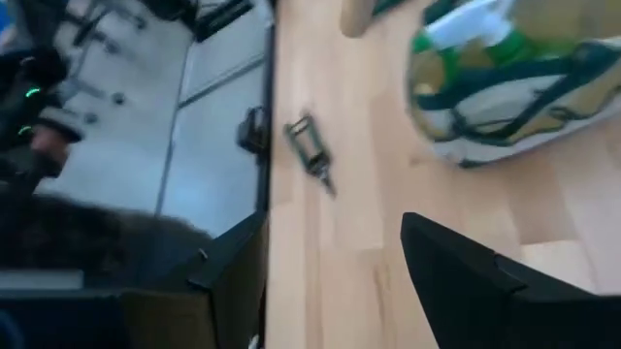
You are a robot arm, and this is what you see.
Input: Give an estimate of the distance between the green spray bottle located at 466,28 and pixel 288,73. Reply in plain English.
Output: Estimated: 15.7 inches.
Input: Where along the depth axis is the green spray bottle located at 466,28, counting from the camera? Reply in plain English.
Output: It's 10.8 inches away.
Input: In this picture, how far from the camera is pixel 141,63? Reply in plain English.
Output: The camera is 139.0 inches from pixel 141,63.
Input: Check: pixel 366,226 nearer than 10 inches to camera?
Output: No
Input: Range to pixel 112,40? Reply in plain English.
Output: About 149.5 inches.
